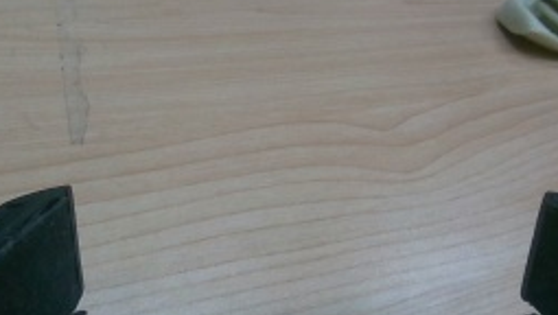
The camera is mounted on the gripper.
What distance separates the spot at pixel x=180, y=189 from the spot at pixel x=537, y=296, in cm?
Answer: ~11.3 cm
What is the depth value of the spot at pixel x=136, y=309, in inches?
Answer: The depth is 5.0 in.
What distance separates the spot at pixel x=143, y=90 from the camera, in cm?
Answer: Its depth is about 20.6 cm.
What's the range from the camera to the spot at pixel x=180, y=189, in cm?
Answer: Looks like 16.5 cm.
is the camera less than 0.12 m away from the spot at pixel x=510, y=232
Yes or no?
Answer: no
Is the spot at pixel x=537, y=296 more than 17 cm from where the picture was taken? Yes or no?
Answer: no
